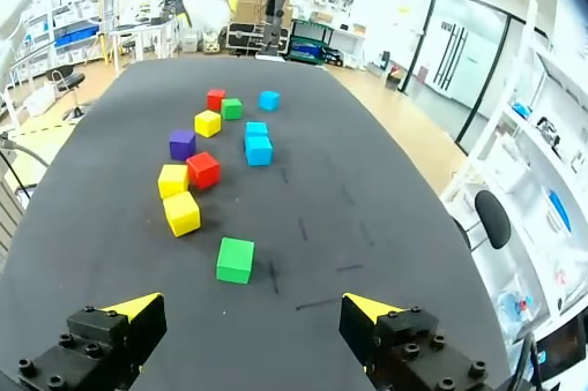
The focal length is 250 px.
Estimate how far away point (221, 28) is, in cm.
306.3
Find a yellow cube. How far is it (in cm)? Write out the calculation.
Position in the image: (180, 208)
Opposite edges: (175, 194), (189, 231)
Span in pixels = √((189 - 175)² + (231 - 194)²) = 40 px
Real span ≈ 4.1 cm
Depth = focal length × real span / span in pixels = 250 × 4.1 / 40 = 25.6 cm
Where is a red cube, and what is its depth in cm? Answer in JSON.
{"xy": [203, 168], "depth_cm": 27.7}
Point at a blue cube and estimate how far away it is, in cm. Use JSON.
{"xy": [268, 98], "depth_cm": 44.2}
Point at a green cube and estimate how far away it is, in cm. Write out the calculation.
Position in the image: (237, 252)
Opposite edges: (219, 258), (252, 263)
Span in pixels = √((252 - 219)² + (263 - 258)²) = 33 px
Real span ≈ 2.9 cm
Depth = focal length × real span / span in pixels = 250 × 2.9 / 33 = 22.0 cm
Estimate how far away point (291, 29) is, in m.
2.923
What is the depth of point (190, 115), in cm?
41.1
